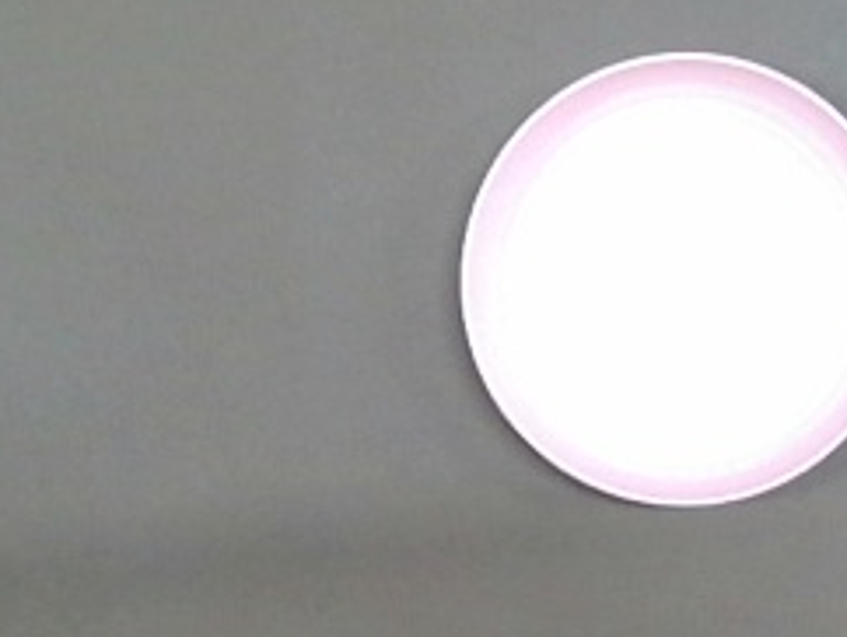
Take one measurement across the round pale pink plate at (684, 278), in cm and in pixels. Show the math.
Actual size ≈ 19.5 cm
Edge pixels: (686, 54), (686, 505)
Apparent size = 505 − 54 = 451 px
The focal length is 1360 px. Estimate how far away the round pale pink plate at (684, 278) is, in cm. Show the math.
Depth = focal length × actual size ÷ apparent size = 1360 × 19.5 ÷ 451 = 58.8 cm
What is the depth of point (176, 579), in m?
0.63
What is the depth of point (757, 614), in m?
0.63
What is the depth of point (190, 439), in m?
0.62
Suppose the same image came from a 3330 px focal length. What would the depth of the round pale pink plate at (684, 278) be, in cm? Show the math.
Depth = focal length × actual size ÷ apparent size = 3330 × 19.5 ÷ 451 = 144.0 cm
